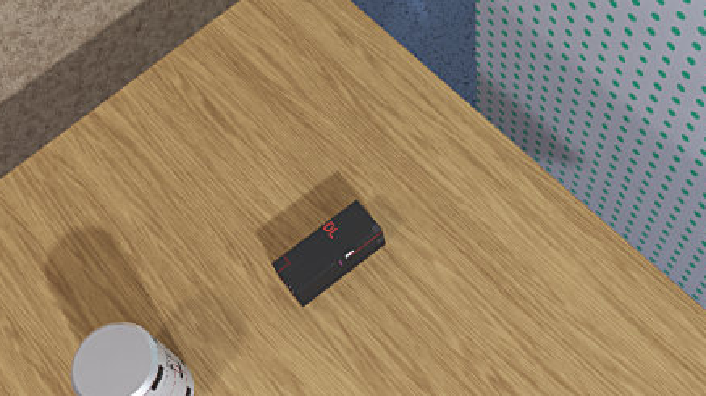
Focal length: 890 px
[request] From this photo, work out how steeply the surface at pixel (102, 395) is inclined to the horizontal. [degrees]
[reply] 1 degree.
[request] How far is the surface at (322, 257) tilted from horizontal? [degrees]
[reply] 1 degree.
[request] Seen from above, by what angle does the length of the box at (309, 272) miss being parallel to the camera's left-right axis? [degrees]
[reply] 37 degrees.
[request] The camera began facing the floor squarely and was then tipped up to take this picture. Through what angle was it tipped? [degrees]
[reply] 26 degrees.
